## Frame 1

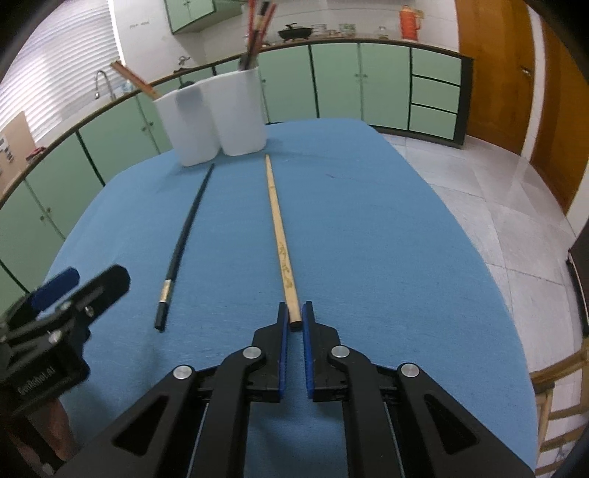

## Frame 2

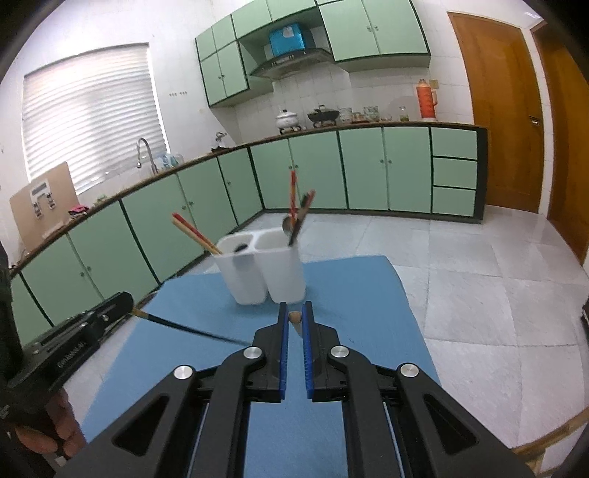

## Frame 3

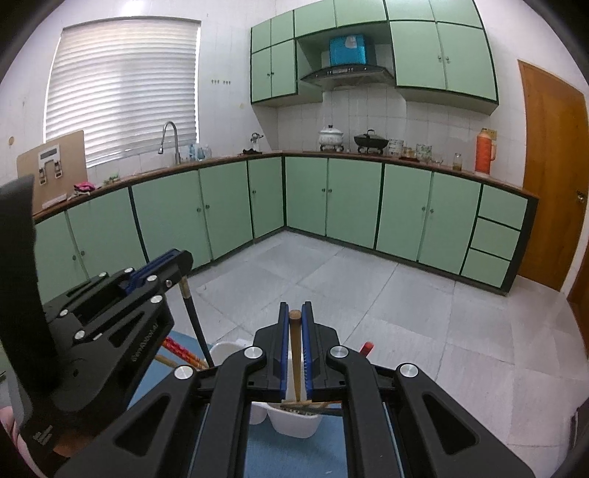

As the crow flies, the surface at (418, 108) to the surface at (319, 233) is one hundred fifty-three centimetres.
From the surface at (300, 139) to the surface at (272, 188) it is eighty-six centimetres.
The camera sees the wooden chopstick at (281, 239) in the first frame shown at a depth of seventeen centimetres.
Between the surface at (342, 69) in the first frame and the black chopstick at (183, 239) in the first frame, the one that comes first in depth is the black chopstick at (183, 239) in the first frame.
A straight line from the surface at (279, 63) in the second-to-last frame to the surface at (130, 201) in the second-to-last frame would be one hundred seventy centimetres long.
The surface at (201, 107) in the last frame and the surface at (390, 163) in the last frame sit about one hundred seventy-four centimetres from each other.
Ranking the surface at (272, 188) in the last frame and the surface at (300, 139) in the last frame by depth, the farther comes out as the surface at (300, 139) in the last frame.
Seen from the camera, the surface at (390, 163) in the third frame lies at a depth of one hundred forty-two centimetres.
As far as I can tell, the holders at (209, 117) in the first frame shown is twenty-six centimetres from the camera.
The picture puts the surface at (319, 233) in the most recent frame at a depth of two hundred eight centimetres.
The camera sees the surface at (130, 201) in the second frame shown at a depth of one hundred eighteen centimetres.
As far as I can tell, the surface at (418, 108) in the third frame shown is one hundred fifty centimetres from the camera.
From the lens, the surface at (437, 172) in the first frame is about one hundred nine centimetres away.
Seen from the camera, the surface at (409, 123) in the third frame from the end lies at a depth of one hundred thirty-seven centimetres.
